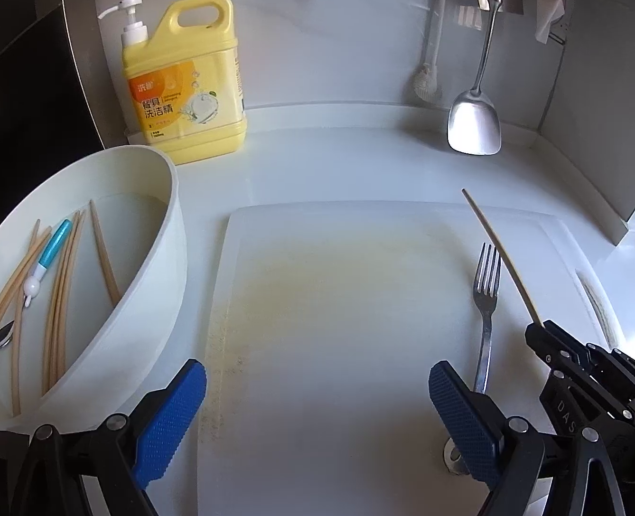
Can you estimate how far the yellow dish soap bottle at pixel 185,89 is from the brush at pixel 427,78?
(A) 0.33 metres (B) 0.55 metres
A
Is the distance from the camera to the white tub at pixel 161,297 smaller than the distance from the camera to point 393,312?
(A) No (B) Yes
B
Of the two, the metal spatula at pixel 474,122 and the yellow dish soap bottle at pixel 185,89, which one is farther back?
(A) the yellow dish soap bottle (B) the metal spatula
B
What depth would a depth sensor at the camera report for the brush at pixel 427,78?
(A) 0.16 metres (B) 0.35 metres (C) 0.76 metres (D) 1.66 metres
B
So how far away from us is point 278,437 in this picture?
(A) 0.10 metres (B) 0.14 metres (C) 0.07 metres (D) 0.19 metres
B
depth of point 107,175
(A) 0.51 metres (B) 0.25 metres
B
